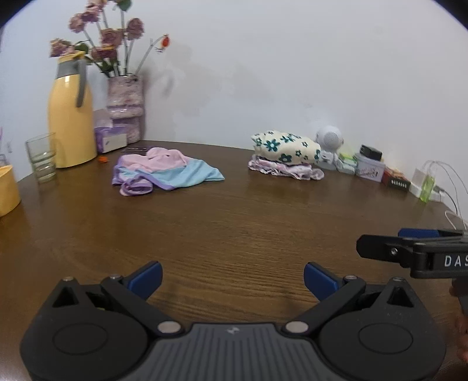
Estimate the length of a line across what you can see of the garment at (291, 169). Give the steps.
Real span: about 19.0 cm
Edge pixels: (248, 162), (324, 175)
Span in the image = sqrt((324 - 248)^2 + (175 - 162)^2) = 77 px
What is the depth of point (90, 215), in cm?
28.8
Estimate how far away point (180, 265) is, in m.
0.229
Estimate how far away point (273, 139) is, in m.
0.466
